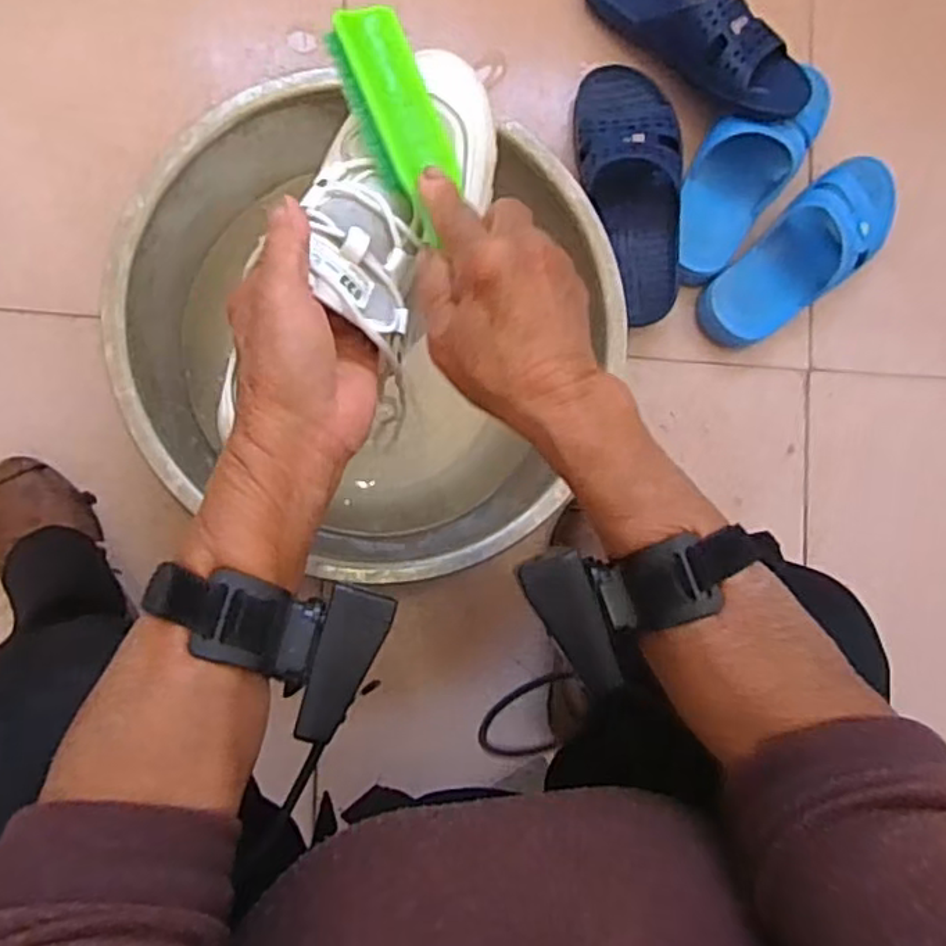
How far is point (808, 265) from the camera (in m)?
0.77
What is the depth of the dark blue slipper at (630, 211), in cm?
77.5
